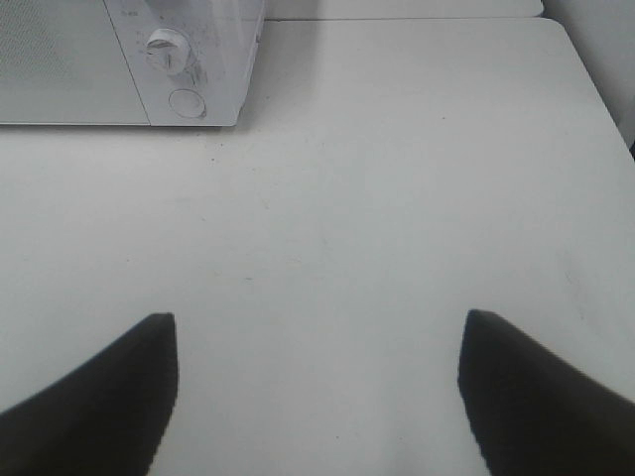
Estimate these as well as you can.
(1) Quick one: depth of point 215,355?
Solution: About 374 millimeters.
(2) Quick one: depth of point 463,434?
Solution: About 330 millimeters.
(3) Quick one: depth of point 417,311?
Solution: About 391 millimeters.
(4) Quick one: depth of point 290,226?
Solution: About 453 millimeters.
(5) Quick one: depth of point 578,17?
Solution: About 658 millimeters.
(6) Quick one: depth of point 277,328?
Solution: About 386 millimeters.
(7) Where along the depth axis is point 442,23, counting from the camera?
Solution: That's 678 millimeters.
